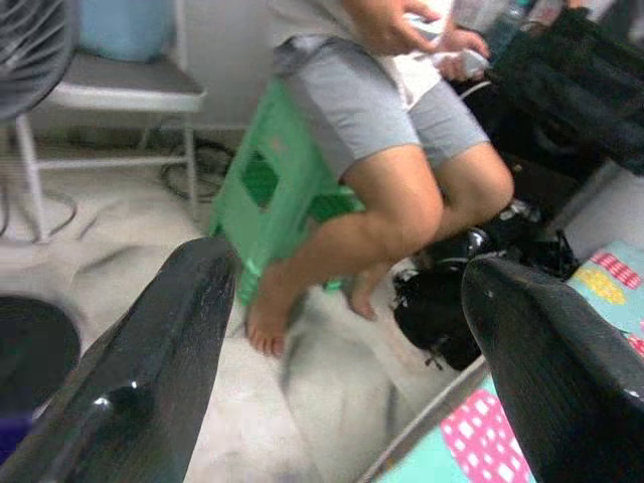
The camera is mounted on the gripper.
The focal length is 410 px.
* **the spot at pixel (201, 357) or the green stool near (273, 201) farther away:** green stool near (273, 201)
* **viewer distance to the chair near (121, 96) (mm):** 854
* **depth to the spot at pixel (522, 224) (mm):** 1151
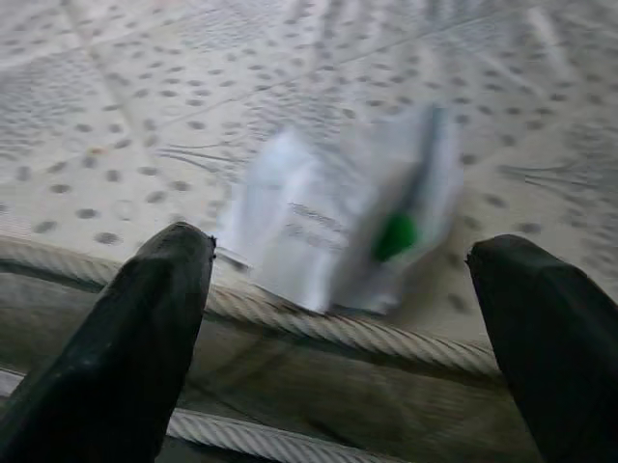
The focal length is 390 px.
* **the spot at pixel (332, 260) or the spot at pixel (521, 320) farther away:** spot at pixel (332, 260)
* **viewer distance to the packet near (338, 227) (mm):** 128
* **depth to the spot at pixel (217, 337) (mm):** 145
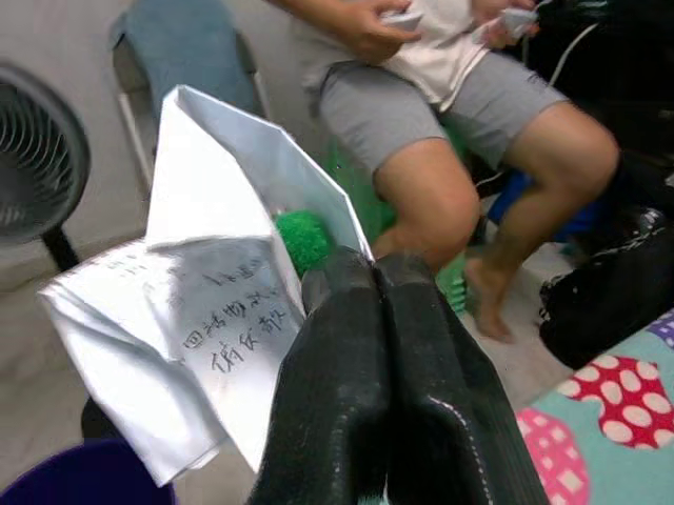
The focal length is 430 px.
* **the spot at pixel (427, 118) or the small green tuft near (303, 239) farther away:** spot at pixel (427, 118)
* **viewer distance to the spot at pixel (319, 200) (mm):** 117
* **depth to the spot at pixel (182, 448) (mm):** 106
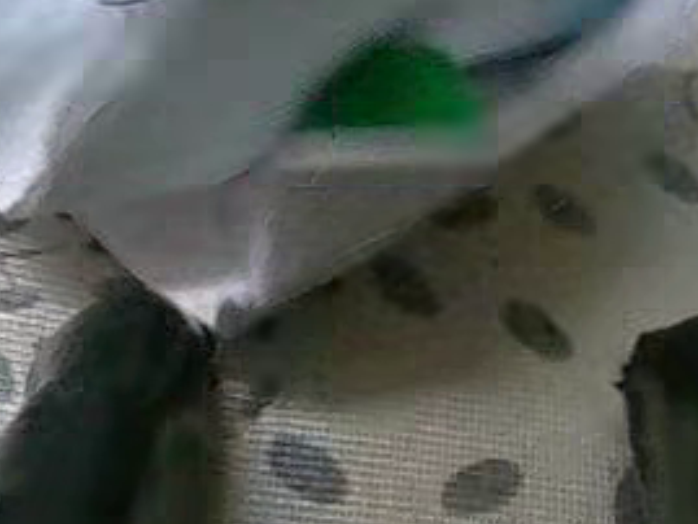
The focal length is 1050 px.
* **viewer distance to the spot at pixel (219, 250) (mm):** 102
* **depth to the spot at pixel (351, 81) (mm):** 101
